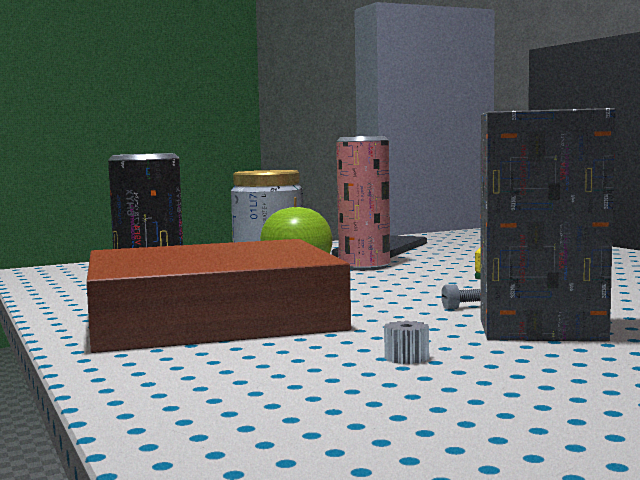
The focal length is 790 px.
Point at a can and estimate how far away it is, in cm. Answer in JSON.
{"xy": [363, 202], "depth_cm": 78.7}
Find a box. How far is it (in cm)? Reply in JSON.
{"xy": [547, 224], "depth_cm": 50.2}
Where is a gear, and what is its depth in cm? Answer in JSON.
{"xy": [406, 342], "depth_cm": 46.8}
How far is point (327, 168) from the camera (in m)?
4.186
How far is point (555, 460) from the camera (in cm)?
32.5
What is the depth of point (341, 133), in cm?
408.7
